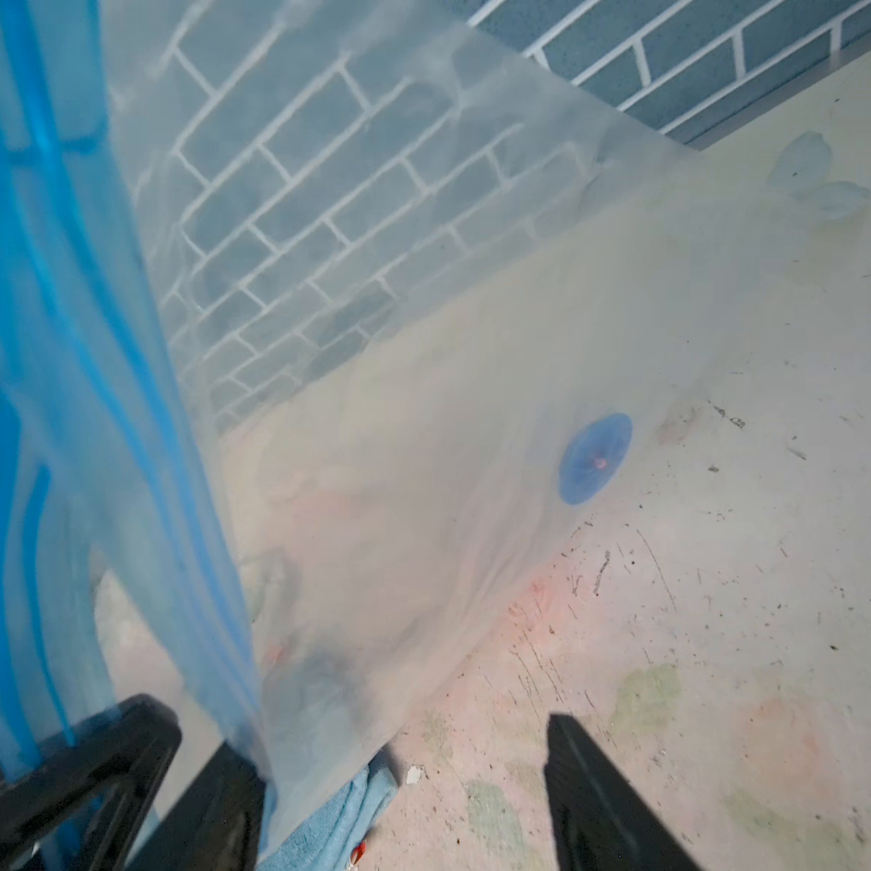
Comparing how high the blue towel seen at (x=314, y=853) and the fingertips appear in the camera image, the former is lower.
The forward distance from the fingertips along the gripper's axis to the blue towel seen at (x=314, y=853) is 0.13 meters.
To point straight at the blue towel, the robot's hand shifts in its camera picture down.
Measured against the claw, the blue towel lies left.
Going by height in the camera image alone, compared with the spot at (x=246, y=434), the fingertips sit lower.
